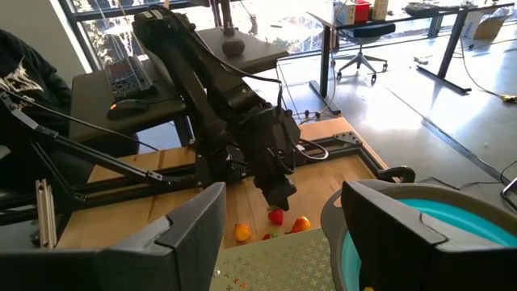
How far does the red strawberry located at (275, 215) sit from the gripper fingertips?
0.444 meters.

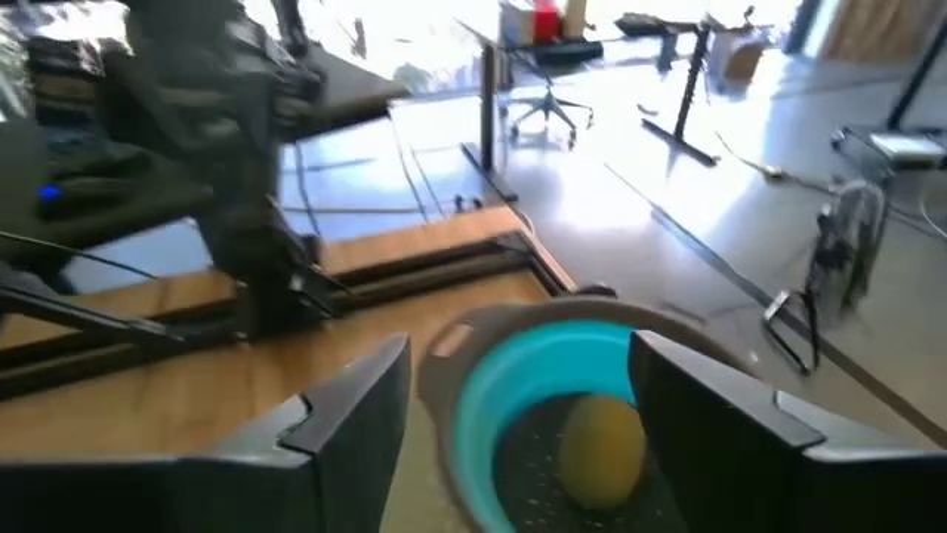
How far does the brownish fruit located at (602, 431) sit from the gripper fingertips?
0.241 meters.

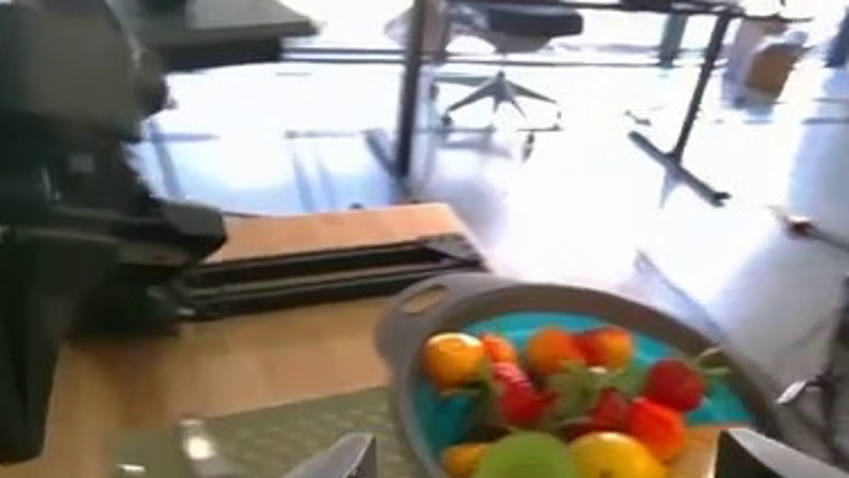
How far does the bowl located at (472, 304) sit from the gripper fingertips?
0.295 meters.

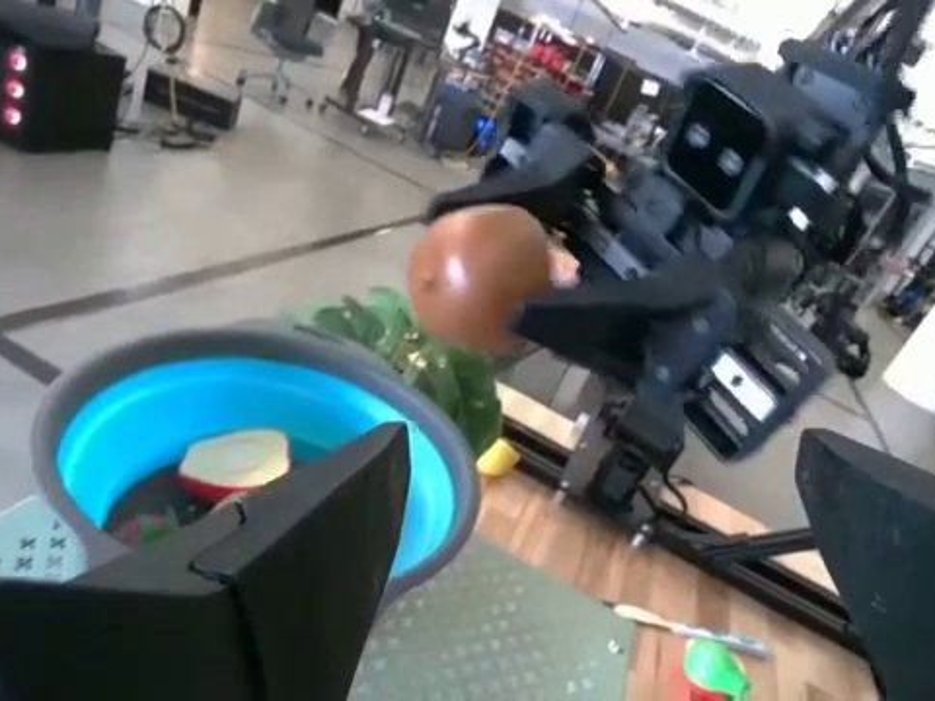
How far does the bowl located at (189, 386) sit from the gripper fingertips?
0.313 meters.

